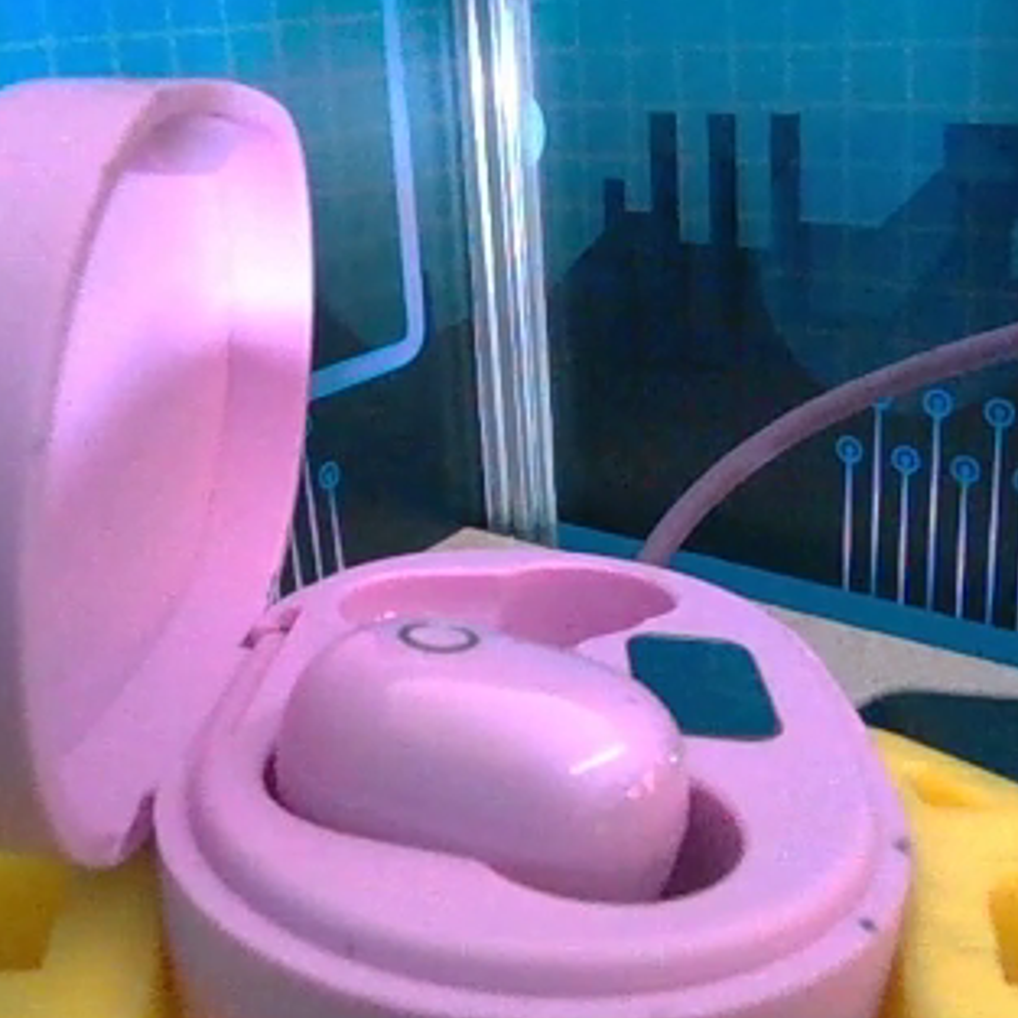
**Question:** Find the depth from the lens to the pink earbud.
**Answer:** about 5.9 centimetres

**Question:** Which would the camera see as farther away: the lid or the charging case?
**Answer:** the charging case

